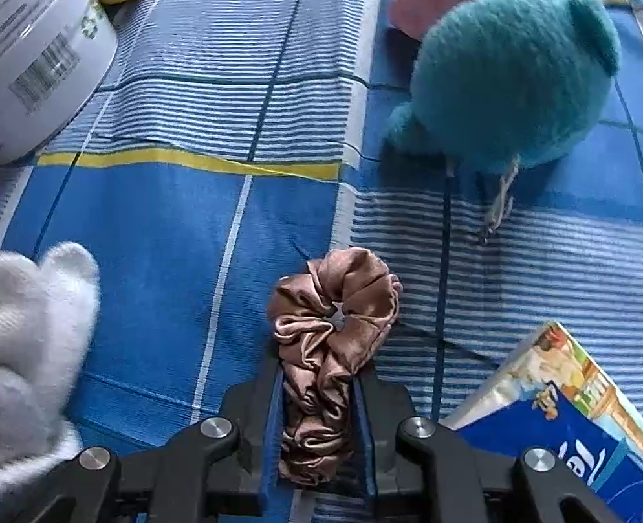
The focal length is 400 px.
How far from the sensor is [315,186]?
142 mm

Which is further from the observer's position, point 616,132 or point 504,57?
point 616,132

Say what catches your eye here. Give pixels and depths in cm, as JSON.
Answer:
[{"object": "bed", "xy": [170, 233], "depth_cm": 14.2}, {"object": "brown scrunchie", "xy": [332, 311], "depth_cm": 11.1}]

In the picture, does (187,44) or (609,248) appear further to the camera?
(187,44)

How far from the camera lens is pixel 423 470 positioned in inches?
2.80

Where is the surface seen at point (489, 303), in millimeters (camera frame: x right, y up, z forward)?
(54, -14, 120)

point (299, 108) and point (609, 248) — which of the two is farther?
point (299, 108)

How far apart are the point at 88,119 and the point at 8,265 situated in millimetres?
126

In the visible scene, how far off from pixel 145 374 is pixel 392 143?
0.12m

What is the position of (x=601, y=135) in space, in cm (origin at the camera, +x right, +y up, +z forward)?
(12.4, 5.4, 13.7)

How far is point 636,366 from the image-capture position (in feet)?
0.34

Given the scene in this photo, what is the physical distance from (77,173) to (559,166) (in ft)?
0.70

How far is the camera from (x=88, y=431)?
0.12m

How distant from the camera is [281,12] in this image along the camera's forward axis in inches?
7.10

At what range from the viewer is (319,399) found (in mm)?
103

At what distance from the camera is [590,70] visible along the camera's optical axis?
0.08 m

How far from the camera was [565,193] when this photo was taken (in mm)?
131

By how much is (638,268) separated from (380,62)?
13.9 cm
